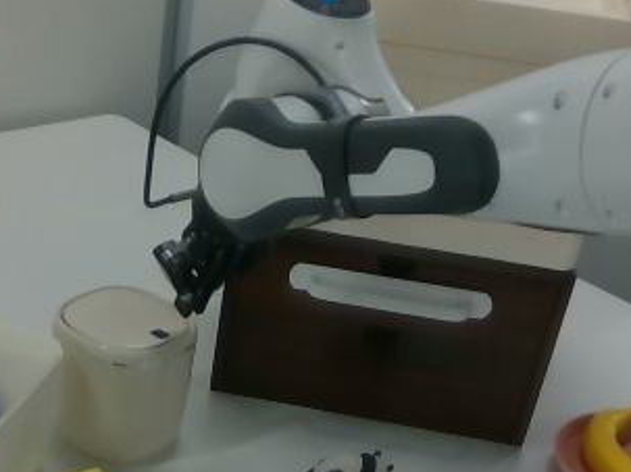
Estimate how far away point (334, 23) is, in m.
0.936
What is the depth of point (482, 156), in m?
0.768
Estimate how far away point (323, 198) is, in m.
0.859
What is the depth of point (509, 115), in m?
0.764
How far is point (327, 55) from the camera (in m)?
0.948
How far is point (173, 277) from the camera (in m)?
1.149
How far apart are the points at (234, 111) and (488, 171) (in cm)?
21.4
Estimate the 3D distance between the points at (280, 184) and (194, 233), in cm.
25.4
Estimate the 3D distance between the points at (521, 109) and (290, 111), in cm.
19.1
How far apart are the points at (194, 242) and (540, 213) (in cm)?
40.2
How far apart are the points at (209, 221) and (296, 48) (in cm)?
19.4
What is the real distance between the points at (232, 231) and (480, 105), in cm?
35.2
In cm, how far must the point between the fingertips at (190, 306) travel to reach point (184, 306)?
2.1
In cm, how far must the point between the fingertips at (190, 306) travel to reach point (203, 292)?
2.2
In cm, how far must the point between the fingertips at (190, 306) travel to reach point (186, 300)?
2.8
